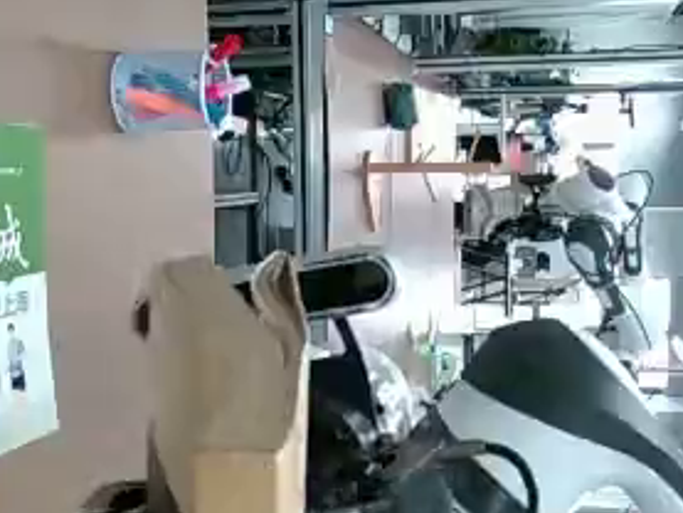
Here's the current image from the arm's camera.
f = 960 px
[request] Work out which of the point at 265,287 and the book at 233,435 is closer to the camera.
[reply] the book at 233,435
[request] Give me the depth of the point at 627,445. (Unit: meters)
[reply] 0.516 m
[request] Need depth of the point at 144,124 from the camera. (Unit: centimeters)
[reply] 99.8 cm
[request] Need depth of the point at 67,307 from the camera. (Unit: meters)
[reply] 0.867 m
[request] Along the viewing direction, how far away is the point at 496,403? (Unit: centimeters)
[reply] 52.2 cm
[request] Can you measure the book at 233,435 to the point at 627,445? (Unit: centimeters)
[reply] 43.9 cm
